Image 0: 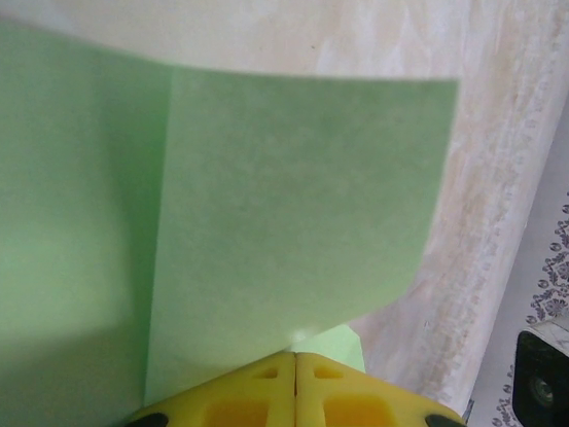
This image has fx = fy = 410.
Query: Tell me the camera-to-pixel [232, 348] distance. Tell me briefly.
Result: I'd say 76 mm.
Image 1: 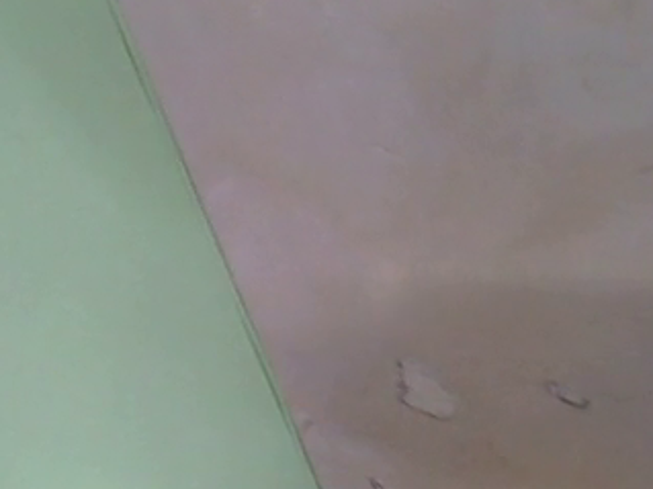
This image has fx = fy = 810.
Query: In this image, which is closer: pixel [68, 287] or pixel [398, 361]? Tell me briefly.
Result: That's pixel [398, 361].
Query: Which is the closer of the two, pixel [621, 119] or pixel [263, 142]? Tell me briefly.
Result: Pixel [621, 119] is in front.
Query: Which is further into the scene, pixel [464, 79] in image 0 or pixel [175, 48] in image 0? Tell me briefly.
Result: Pixel [464, 79] in image 0, by depth.
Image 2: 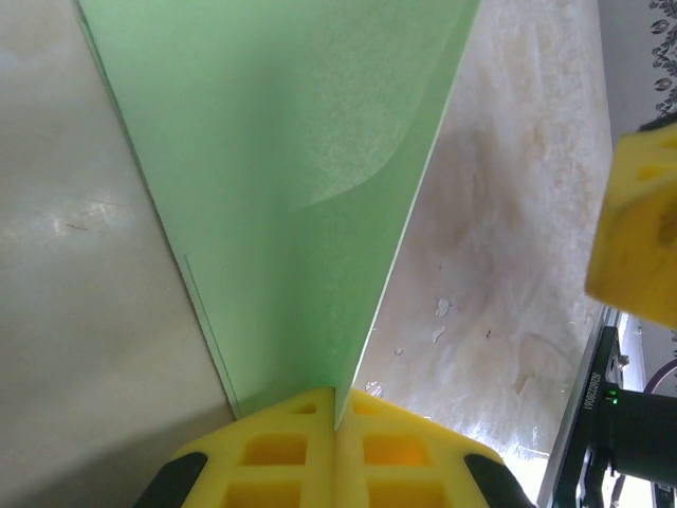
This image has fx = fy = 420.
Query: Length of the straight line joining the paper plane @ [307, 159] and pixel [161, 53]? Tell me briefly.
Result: Best guess: 38 mm.
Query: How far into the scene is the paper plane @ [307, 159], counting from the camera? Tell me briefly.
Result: Estimated at 99 mm.
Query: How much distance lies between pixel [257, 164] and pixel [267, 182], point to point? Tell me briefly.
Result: I get 4 mm.
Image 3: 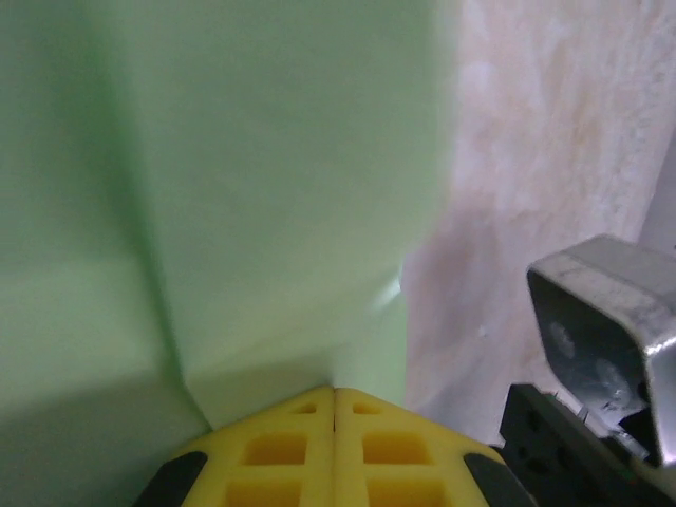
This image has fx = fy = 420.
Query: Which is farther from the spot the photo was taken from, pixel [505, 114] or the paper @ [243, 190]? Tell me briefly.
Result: Pixel [505, 114] is deeper.
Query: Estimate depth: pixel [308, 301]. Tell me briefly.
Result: About 81 mm.
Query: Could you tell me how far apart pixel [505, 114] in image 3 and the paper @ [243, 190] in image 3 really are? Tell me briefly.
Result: About 97 mm.
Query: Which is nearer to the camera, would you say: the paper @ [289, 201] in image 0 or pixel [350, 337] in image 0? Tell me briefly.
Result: Pretty sure it's the paper @ [289, 201] in image 0.
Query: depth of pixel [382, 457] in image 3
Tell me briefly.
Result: About 73 mm from the camera.
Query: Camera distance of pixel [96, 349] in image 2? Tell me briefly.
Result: Maybe 65 mm.
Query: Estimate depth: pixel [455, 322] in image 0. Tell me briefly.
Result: 293 mm.
